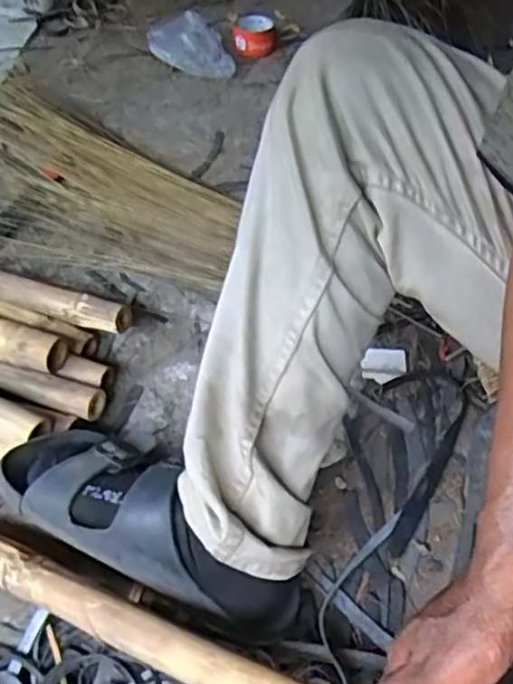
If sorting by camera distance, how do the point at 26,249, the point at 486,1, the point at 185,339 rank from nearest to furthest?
the point at 185,339 → the point at 26,249 → the point at 486,1

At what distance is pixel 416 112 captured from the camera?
0.471 metres

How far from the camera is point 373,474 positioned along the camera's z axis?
0.684 meters

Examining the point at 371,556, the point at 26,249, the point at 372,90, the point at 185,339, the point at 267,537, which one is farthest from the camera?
the point at 26,249

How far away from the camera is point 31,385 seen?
0.685 metres

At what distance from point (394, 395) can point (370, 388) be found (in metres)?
0.027

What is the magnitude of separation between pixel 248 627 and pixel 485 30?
1060 mm

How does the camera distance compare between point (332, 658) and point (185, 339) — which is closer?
point (332, 658)

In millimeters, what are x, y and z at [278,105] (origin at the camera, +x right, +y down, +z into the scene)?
(17, -178, 506)

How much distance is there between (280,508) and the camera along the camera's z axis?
53.2 cm

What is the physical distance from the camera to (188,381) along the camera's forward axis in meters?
0.743

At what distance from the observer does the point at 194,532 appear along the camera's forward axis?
1.784ft

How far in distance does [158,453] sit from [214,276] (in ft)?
0.936

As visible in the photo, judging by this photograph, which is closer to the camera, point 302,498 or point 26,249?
point 302,498

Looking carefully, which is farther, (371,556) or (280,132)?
(371,556)

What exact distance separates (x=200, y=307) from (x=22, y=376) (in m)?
0.225

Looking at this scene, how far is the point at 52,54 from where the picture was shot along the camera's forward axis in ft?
4.053

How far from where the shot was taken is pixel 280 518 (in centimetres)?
53.4

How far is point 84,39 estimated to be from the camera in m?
1.287

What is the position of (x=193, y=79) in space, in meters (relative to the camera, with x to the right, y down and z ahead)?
(-0.110, -0.466, 1.201)

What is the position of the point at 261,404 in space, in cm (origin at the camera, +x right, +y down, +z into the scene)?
(0.5, 5.0, 53.4)

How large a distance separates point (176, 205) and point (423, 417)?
446mm

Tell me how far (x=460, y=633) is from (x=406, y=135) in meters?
0.329
